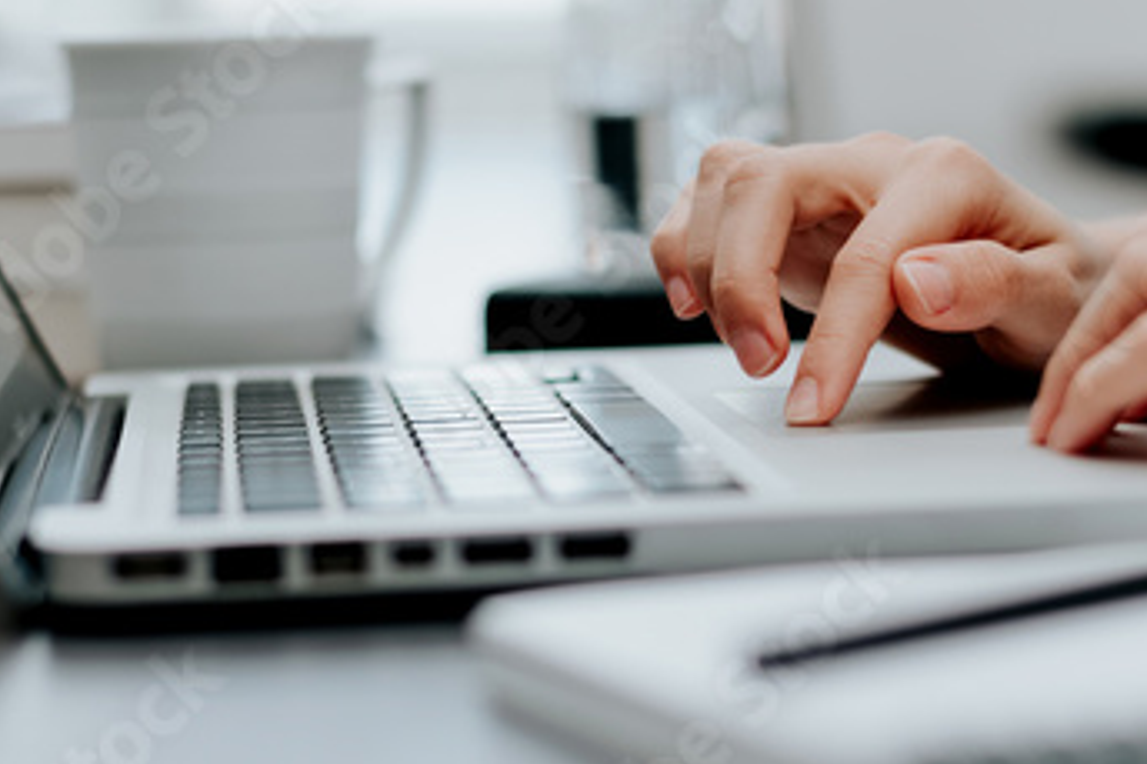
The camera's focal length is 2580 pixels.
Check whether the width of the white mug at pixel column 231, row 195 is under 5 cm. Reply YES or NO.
NO.

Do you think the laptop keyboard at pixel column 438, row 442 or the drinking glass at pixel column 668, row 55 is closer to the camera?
laptop keyboard

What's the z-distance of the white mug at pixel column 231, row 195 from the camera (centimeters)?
74.0

